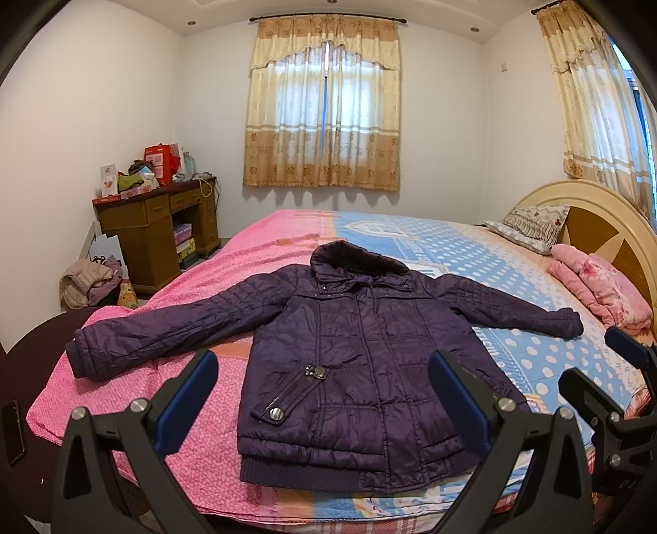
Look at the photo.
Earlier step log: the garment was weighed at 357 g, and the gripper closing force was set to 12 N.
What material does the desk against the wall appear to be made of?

The desk appears to be made of wood.

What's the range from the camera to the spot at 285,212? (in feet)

4.5

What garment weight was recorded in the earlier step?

The recorded garment weight was 357 g.

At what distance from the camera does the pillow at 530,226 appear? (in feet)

3.9

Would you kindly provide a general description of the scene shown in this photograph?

The photograph shows a bedroom with white walls, in which a dark purple quilted jacket is spread out on a bed with pink and blue coverings. A desk with various items on top stands in the background, and patterned curtains hang at the windows. Dark gripper jaws with blue pads are visible in the foreground.

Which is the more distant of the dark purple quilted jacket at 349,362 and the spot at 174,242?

spot at 174,242

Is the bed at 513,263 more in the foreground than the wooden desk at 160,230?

Yep.

